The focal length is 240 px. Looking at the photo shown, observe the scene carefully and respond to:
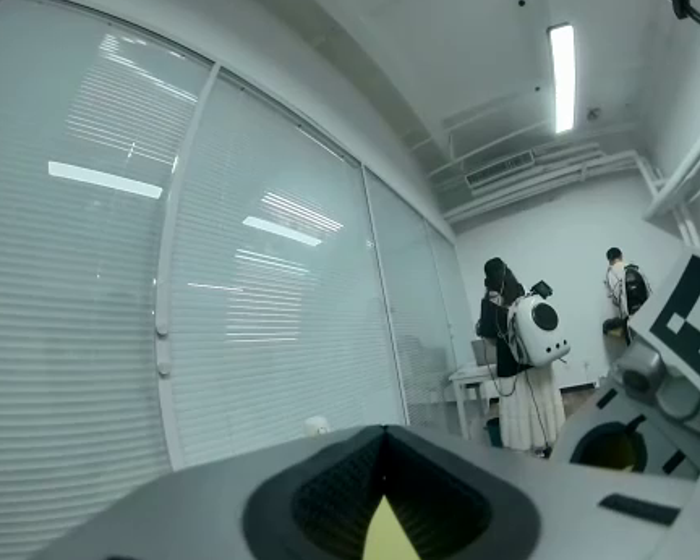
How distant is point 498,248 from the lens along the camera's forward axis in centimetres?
305.7

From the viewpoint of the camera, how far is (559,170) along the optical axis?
2300 millimetres

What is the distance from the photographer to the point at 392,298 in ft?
4.564

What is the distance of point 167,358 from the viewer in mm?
497

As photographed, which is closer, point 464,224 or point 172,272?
point 172,272

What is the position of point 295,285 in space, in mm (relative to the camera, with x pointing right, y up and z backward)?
(-197, -19, -885)

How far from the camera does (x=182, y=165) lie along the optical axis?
650 mm

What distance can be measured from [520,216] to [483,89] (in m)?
1.858

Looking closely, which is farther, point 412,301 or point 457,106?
point 457,106

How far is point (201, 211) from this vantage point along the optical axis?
0.679 m

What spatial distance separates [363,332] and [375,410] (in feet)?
1.168

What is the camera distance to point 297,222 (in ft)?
3.216

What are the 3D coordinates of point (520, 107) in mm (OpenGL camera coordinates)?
(1686, 1854, -1927)

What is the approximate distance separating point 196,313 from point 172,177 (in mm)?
397

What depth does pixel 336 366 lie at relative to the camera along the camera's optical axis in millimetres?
902

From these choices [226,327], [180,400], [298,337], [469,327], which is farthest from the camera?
[469,327]

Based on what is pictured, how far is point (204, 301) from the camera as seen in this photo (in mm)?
620

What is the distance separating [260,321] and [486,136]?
10.000 feet

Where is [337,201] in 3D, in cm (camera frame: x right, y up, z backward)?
(-6.5, 40.2, -124.2)

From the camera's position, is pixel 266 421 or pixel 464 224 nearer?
pixel 266 421

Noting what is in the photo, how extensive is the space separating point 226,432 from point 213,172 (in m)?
0.772

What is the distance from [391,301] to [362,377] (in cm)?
50.8

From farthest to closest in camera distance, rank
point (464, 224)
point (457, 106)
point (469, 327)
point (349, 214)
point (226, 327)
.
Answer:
point (464, 224) > point (469, 327) > point (457, 106) > point (349, 214) > point (226, 327)
